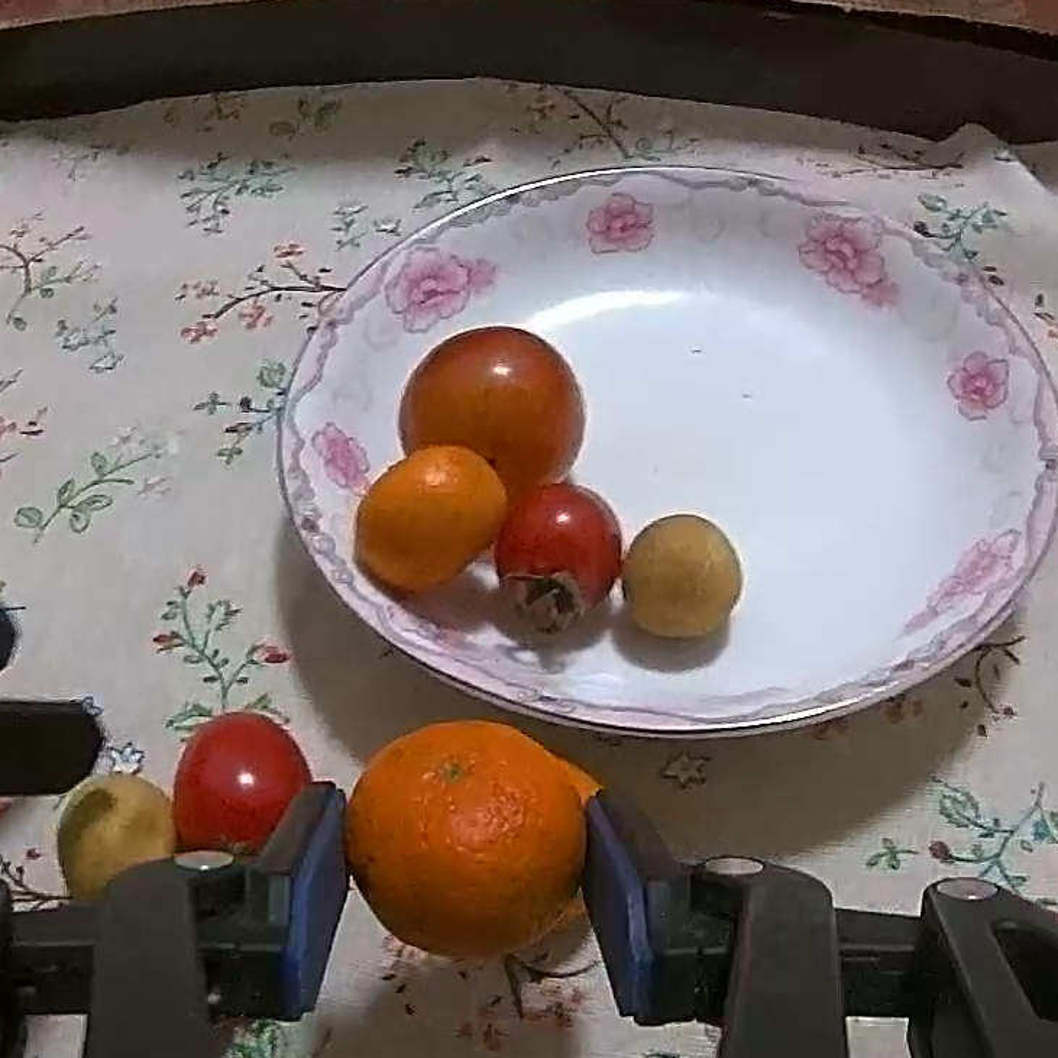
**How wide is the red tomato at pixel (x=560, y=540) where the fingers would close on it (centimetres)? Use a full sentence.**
The span of the red tomato at pixel (x=560, y=540) from edge to edge is 2.8 cm.

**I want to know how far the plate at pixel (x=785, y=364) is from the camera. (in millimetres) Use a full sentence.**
Relative to the camera, the plate at pixel (x=785, y=364) sits at a depth of 276 mm.

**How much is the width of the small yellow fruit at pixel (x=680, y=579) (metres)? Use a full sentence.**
The small yellow fruit at pixel (x=680, y=579) is approximately 0.025 m in width.

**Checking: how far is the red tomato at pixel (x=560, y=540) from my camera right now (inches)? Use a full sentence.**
The red tomato at pixel (x=560, y=540) lies at roughly 8.6 in from the camera.

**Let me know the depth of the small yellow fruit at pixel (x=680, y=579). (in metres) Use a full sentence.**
The estimated depth of the small yellow fruit at pixel (x=680, y=579) from the camera is 0.216 m.

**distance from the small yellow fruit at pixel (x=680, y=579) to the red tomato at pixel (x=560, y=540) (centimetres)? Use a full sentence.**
The 3D distance between the small yellow fruit at pixel (x=680, y=579) and the red tomato at pixel (x=560, y=540) comes to 2.6 cm.

